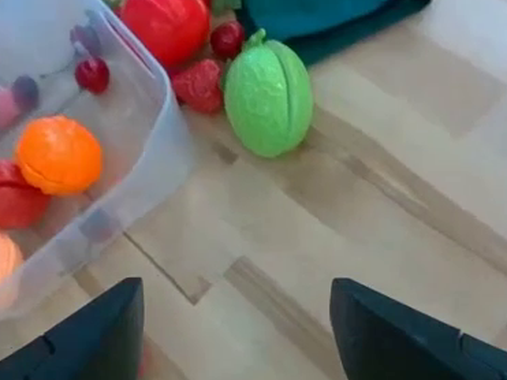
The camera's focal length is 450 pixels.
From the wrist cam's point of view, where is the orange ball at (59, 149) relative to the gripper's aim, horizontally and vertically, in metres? Left 0.099 m; up 0.004 m
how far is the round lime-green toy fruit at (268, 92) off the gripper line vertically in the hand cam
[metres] Up 0.037 m
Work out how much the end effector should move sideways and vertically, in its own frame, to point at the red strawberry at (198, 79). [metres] Left 0.017 m; up 0.042 m
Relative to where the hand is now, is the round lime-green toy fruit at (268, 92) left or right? Right
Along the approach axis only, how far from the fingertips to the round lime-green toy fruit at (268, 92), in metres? 0.157 m
